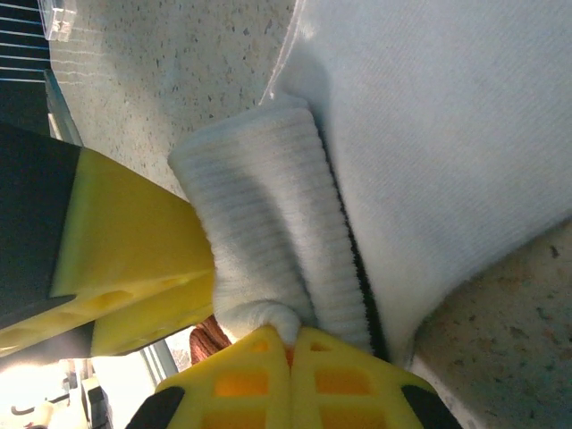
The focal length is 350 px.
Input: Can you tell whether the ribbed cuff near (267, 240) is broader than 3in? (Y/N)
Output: N
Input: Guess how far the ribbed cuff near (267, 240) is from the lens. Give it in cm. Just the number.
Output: 9.0
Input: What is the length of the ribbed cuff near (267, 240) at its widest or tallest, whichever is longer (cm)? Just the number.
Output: 5.6
